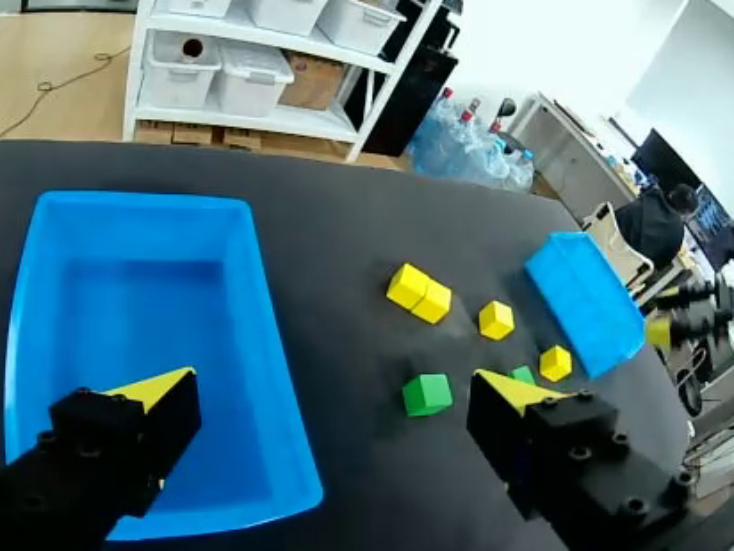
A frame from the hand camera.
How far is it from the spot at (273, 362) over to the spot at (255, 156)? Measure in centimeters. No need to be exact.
30

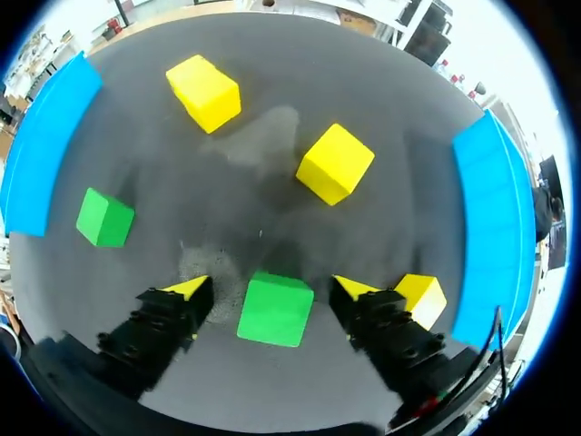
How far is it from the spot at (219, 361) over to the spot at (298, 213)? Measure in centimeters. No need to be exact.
11

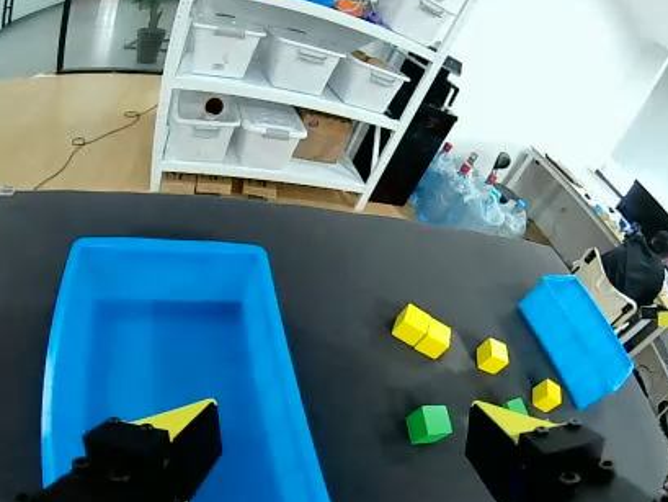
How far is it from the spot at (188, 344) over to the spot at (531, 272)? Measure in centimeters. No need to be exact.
68

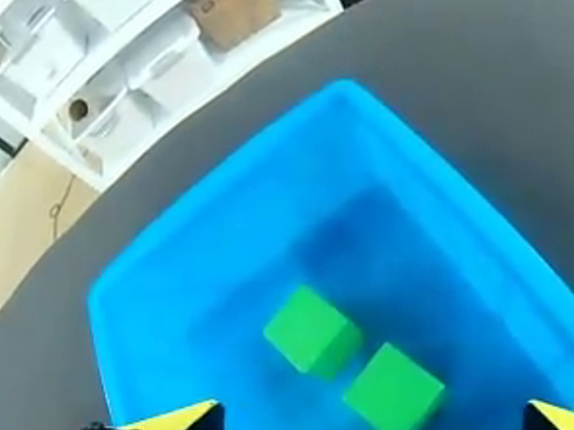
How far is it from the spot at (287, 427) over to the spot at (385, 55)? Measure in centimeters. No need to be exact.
26

